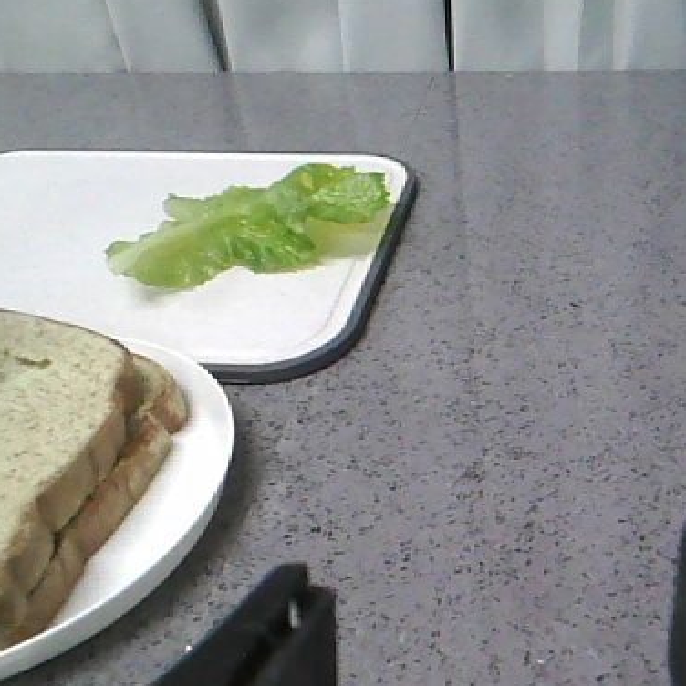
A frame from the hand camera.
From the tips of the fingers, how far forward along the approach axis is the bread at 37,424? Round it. Approx. 20 centimeters.
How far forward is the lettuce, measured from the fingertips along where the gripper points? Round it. Approx. 38 centimeters.
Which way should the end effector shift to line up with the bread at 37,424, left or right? Left.
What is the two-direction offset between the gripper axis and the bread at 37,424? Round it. 16 centimeters to the left / 6 centimeters down.
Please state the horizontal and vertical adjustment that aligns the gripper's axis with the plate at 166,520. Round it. 12 centimeters to the left / 10 centimeters down.
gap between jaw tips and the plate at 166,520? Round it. Approx. 25 centimeters.
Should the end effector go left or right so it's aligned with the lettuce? Left.
